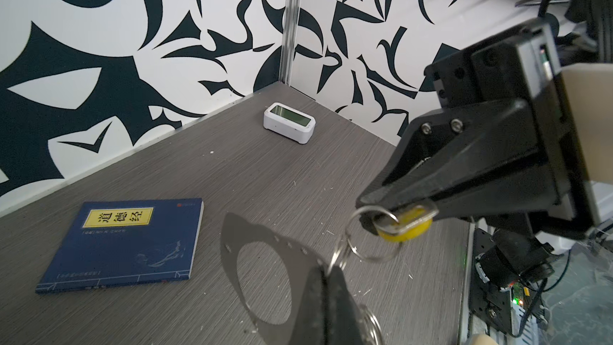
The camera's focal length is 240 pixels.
<question>Which arrow key, left or right, moves a cursor on this image from the small white clock located at column 289, row 122 toward the blue book located at column 129, row 241?</question>
<answer>left</answer>
<question>Would nudging the small white clock located at column 289, row 122 rightward in the camera's view give it more room from the blue book located at column 129, row 241?</question>
<answer>yes</answer>
<question>Should the photographer's focus distance for the blue book located at column 129, row 241 be set nearer or farther compared with that for the small white clock located at column 289, row 122?</question>
<answer>nearer</answer>
<question>With fake shallow focus locked on the nearest part of the scene, which of the small white clock located at column 289, row 122 or the blue book located at column 129, row 241 would look crisper?</question>
<answer>the blue book</answer>
<question>If the items were numbered upward starting from the bottom of the picture, which of the blue book located at column 129, row 241 or the small white clock located at column 289, row 122 gets the smaller number?</question>
<answer>the blue book</answer>
